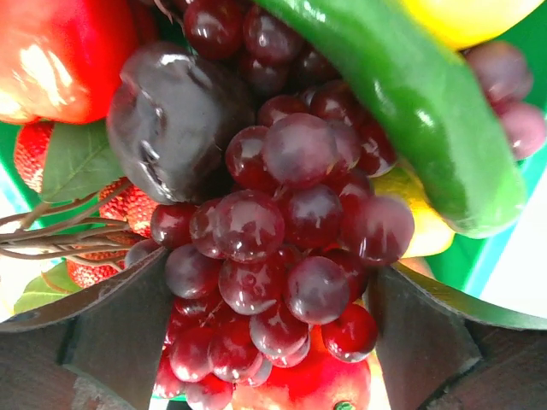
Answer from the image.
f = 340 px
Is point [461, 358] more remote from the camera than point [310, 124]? no
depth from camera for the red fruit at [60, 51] Approximately 11.1 centimeters.
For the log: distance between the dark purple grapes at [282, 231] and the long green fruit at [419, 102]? Around 5.0 centimeters.
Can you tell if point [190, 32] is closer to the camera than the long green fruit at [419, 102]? no
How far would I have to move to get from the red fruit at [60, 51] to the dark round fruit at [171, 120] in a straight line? Somewhere around 4.7 centimeters.
